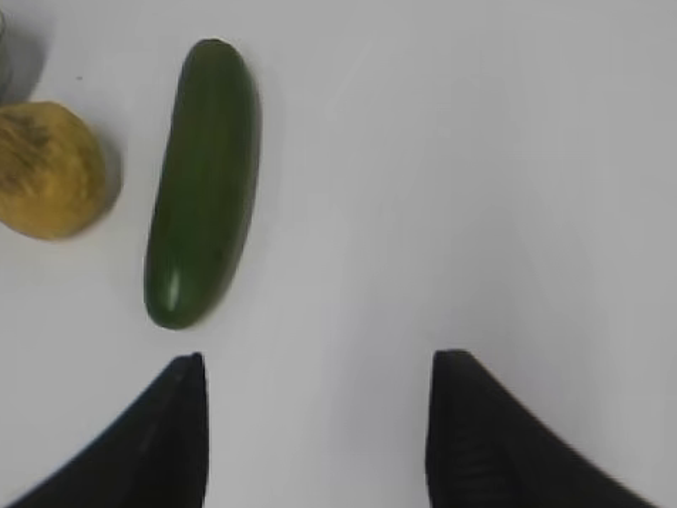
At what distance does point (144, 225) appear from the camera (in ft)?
1.32

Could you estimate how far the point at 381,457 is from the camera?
344 mm

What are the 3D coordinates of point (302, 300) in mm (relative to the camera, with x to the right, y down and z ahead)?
(-20, 26, 381)

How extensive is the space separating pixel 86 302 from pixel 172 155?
0.308ft

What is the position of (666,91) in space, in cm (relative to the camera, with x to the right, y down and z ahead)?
(20.1, -9.9, 43.5)

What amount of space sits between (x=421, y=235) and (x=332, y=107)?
0.10m

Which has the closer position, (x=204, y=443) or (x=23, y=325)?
(x=204, y=443)

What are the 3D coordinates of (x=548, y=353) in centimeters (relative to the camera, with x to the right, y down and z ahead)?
(10.9, 5.2, 36.5)

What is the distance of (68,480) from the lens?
79 mm

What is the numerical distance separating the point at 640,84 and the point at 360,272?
21.5 cm

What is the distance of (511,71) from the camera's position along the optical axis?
445 mm

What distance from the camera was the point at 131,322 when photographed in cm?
37.8

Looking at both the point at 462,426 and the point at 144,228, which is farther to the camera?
the point at 144,228

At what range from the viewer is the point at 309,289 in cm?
38.4

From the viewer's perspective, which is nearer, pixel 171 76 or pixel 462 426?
pixel 462 426

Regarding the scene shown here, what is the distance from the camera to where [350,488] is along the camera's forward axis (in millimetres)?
338

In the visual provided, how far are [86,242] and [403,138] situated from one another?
0.645 ft

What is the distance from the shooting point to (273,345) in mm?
370

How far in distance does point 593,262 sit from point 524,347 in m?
0.07

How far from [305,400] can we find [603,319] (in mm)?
163

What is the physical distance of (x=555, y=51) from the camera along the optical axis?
1.479ft
